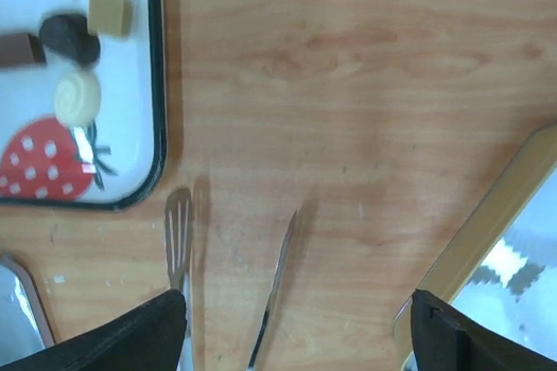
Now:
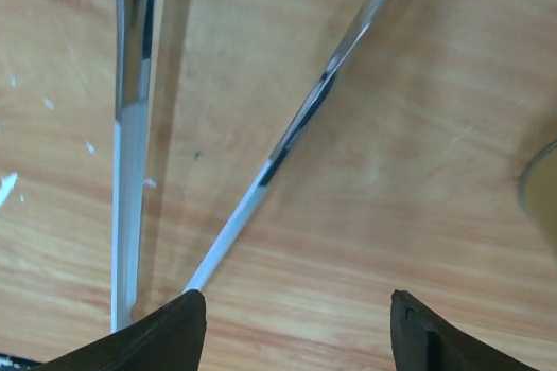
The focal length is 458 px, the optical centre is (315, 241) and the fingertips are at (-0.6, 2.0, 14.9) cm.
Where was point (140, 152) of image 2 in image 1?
[190, 361]
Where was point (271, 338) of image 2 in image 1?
out of view
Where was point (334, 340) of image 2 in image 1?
out of view
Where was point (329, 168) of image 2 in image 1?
[289, 349]
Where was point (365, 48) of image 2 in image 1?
[288, 290]
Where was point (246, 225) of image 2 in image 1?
out of view
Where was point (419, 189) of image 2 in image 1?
[339, 351]
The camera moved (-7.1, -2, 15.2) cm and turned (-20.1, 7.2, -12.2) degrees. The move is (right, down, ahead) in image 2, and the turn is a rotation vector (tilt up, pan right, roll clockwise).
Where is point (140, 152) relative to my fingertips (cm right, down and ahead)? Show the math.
Match in image 1: (190, 361)
Lens distortion: small
Without the rotation = (190, 361) rotated by (20.1, -7.2, 12.2) degrees = (122, 164)
Parallax in x = 122 - 140 = -18 px
Pixels from centre = 122 - 315 = -193 px
Depth = (focal length × move right - pixels from centre × move ahead) / parallax = (458 × (-7.1) - (-193) × 15.2) / (-18) = (-3251.8 - (-2933.6)) / (-18) = -318.2 / (-18) = 17.7 cm
Right of the camera = (x - centre x) × depth / focal length = (140 - 315) × 17.7 / 458 = -6.8 cm
Down from the camera = (y - centre y) × depth / focal length = (152 - 241) × 17.7 / 458 = -3.4 cm
From the fingertips = (right, down, depth) - fingertips = (-6.8, -3.4, 17.7) - (-0.6, 2.0, 14.9) = (-6.2, -5.4, 2.8) cm
Between the fingers? no
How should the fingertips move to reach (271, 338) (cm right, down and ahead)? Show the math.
Match in image 1: out of view, so can't triangulate
Depth ≈ 23.8 cm
Right of the camera = (x - centre x) × depth / focal length = (271 - 315) × 23.8 / 458 = -2.3 cm
Down from the camera = (y - centre y) × depth / focal length = (338 - 241) × 23.8 / 458 = 5.0 cm
From the fingertips = (right, down, depth) - fingertips = (-2.3, 5.0, 23.8) - (-0.6, 2.0, 14.9) = (-1.7, 3.0, 8.9) cm
Between the fingers? no
